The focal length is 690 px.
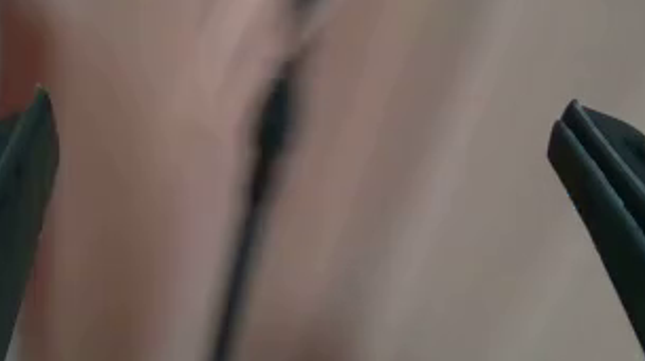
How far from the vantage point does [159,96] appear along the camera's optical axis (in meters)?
0.667

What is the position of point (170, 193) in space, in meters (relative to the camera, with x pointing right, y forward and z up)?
(-0.167, 0.738, -0.014)

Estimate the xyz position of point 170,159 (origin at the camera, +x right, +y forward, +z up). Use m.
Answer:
(-0.161, 0.711, 0.022)

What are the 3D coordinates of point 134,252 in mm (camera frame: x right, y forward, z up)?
(-217, 775, -83)

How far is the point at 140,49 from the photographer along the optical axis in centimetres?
63.3

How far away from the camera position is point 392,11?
2.218 ft

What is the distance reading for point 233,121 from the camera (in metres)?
0.700

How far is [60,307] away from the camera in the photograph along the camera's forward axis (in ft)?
2.621

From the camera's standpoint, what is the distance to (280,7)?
63.8 cm

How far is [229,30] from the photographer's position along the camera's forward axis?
2.100 feet

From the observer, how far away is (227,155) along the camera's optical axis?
723mm

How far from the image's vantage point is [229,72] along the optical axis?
0.666 m

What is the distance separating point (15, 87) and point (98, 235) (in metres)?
0.199
